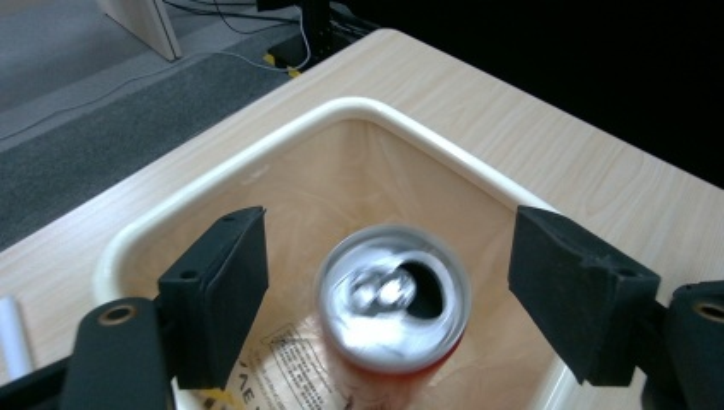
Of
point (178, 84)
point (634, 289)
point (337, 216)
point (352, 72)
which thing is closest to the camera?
point (634, 289)

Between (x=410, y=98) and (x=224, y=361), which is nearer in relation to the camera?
(x=224, y=361)

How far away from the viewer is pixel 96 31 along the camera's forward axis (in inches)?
64.02

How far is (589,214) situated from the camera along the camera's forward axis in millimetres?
354

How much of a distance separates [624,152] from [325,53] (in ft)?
4.282

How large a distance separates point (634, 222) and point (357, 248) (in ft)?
1.096

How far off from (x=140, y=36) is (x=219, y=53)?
0.355 m

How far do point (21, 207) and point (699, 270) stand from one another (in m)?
1.496

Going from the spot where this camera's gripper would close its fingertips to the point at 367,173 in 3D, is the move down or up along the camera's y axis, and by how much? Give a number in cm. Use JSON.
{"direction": "up", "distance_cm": 2.8}

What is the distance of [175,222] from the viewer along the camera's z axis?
0.503 feet

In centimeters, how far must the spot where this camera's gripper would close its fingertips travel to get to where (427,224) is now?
11.9

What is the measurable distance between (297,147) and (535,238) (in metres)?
0.131

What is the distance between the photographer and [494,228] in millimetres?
190

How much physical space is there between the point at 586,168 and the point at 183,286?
1.379 feet

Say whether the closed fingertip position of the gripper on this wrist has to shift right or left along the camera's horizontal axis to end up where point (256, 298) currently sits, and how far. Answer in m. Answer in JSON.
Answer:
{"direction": "left", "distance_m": 0.035}

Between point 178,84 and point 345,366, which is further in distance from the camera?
point 178,84

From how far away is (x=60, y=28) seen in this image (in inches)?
64.08

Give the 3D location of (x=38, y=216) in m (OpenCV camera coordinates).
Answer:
(-0.934, 0.031, 1.061)

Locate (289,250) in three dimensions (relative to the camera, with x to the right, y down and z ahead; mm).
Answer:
(-47, 29, 242)

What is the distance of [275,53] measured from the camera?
153.5 cm

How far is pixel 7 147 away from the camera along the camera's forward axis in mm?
1206

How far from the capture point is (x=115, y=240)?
0.138m

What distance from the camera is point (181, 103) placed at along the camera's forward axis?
53.86 inches

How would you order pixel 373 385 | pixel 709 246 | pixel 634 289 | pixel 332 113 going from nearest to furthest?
1. pixel 634 289
2. pixel 373 385
3. pixel 332 113
4. pixel 709 246

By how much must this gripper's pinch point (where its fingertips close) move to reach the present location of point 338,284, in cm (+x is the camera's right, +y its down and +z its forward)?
(-1.8, 2.1, 1.9)

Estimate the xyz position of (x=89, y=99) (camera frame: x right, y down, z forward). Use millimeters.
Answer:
(-1009, -391, 1360)

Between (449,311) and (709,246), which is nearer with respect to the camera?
(449,311)
